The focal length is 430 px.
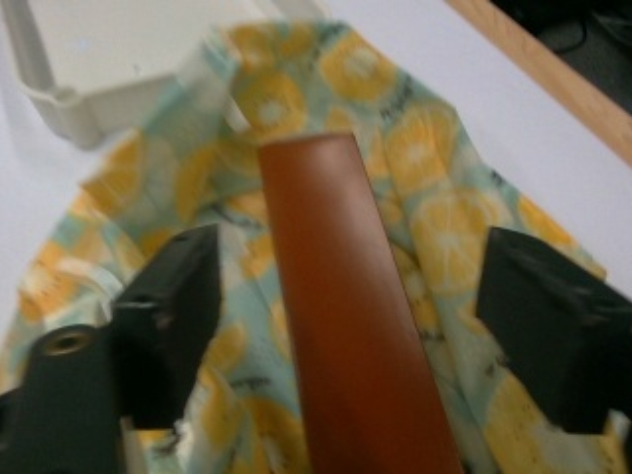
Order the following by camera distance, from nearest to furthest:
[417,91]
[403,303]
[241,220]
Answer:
1. [403,303]
2. [417,91]
3. [241,220]

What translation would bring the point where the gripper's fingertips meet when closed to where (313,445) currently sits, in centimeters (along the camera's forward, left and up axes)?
(2.7, 0.8, -6.2)

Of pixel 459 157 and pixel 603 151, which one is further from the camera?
pixel 603 151

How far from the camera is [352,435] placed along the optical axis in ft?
0.466

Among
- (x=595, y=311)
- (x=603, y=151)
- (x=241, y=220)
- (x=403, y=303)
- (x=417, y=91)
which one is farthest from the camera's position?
(x=603, y=151)

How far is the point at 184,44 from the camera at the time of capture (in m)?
0.326

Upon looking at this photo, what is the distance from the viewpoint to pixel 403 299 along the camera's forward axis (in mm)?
169

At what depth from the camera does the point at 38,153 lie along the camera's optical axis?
0.259 m

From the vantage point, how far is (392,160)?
0.233 metres

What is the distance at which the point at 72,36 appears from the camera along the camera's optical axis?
0.318 meters

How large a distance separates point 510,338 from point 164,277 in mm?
68

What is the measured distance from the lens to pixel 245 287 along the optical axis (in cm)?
22.6

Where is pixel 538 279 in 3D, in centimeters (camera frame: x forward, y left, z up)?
(7.7, -4.0, -0.8)

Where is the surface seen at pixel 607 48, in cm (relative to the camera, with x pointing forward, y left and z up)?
(155.5, -104.9, 68.0)

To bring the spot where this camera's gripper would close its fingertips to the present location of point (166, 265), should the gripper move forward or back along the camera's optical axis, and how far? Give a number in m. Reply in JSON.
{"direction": "back", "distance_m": 0.032}

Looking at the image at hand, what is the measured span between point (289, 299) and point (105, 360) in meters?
0.108

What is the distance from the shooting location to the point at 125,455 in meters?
0.048

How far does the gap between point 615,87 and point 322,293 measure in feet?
5.527

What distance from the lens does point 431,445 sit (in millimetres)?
142

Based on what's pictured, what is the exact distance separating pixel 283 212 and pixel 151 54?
20.9 centimetres

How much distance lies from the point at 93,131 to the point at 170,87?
0.108 m

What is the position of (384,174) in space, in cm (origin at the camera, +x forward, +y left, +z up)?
(23.7, -3.7, 3.4)

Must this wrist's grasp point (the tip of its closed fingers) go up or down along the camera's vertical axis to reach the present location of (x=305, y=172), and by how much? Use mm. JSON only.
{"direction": "up", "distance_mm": 36}

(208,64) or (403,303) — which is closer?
(403,303)

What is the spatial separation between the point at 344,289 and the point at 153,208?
0.092 meters

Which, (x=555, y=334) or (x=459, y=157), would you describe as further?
(x=459, y=157)

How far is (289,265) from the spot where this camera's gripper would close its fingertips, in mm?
64
